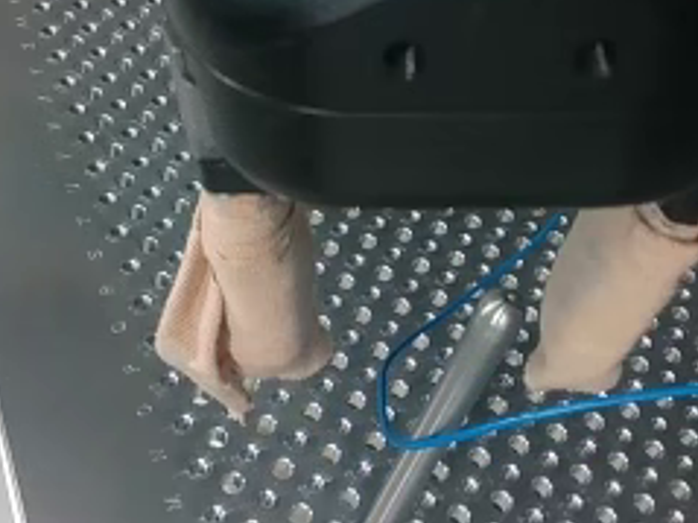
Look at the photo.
far object the spot at (x=360, y=346) vs the thin metal post at (x=445, y=407) ... The spot at (x=360, y=346).
range to the spot at (x=471, y=378) ... 228 millimeters.
the spot at (x=547, y=404) distance to camera ... 390 millimeters.
depth to the spot at (x=346, y=404) ... 367 millimeters.
the spot at (x=492, y=410) depth (from camera) ... 384 millimeters.
range to the spot at (x=30, y=279) ... 376 millimeters.
